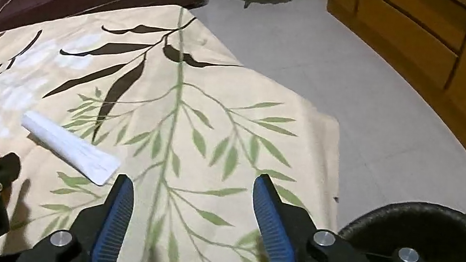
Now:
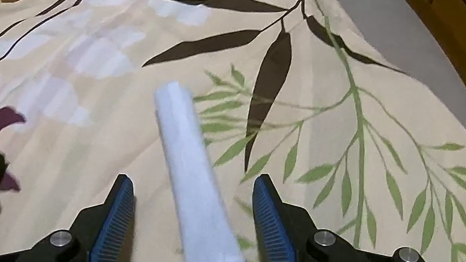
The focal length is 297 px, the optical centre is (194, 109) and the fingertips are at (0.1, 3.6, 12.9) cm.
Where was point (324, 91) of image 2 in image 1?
[155, 90]
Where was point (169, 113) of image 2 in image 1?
[32, 123]
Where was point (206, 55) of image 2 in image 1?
[83, 84]
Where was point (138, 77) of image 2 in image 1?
[38, 105]
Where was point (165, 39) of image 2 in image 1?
[60, 80]
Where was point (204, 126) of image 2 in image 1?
[70, 124]
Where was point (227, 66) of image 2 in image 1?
[93, 89]
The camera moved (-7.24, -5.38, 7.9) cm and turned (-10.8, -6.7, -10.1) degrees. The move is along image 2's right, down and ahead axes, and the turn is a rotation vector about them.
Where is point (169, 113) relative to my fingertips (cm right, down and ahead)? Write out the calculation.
Same point in image 1: (32, 123)
Lens distortion: too large to triangulate
Estimated depth ≈ 14.4 cm
Right of the camera = (x − centre x) × depth ÷ focal length = (169 − 194) × 14.4 ÷ 297 = -1.2 cm
Down from the camera = (y − centre y) × depth ÷ focal length = (113 − 109) × 14.4 ÷ 297 = 0.2 cm
Offset = (right, down, depth) − fingertips = (-1.2, 0.2, 14.4) − (0.1, 3.6, 12.9) = (-1.3, -3.4, 1.5) cm
Between the fingers? no
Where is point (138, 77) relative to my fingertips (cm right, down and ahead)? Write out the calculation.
Same point in image 1: (38, 105)
Lens distortion: too large to triangulate
Estimated depth ≈ 17.3 cm
Right of the camera = (x − centre x) × depth ÷ focal length = (138 − 194) × 17.3 ÷ 297 = -3.3 cm
Down from the camera = (y − centre y) × depth ÷ focal length = (77 − 109) × 17.3 ÷ 297 = -1.9 cm
Offset = (right, down, depth) − fingertips = (-3.3, -1.9, 17.3) − (0.1, 3.6, 12.9) = (-3.4, -5.5, 4.4) cm
Between the fingers? no
